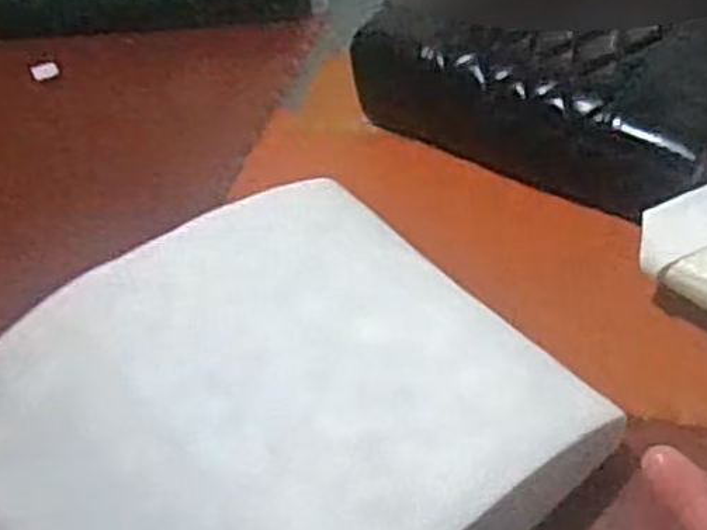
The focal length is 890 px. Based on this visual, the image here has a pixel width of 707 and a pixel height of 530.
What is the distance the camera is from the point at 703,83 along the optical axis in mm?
1161

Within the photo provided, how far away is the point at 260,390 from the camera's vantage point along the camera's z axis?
2.945 feet

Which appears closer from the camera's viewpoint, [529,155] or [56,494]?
[56,494]

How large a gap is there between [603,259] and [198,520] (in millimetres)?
576

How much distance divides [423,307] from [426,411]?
0.470 ft

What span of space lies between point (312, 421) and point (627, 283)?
441mm

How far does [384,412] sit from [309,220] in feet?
1.094

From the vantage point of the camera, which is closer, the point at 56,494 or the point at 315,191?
the point at 56,494

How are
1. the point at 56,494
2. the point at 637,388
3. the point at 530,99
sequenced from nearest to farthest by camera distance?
1. the point at 56,494
2. the point at 637,388
3. the point at 530,99

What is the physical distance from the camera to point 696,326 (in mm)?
991

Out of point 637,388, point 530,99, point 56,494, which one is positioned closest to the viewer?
point 56,494

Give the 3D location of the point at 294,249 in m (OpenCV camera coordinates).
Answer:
(-0.061, -0.016, 1.075)

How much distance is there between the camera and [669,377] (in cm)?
97.9

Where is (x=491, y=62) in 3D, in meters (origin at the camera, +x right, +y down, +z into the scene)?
(0.186, -0.268, 1.190)

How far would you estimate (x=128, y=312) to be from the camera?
1020 mm

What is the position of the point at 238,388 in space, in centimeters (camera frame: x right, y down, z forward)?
(-10.5, 12.1, 90.3)

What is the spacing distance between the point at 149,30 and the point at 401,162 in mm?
569

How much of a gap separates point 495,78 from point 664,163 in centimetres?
25.4

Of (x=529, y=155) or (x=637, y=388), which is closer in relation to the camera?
(x=637, y=388)

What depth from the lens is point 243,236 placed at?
3.643ft

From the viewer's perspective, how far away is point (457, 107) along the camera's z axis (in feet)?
4.068

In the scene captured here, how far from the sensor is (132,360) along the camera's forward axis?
95.4 cm

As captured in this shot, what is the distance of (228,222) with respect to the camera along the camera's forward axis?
1147 millimetres
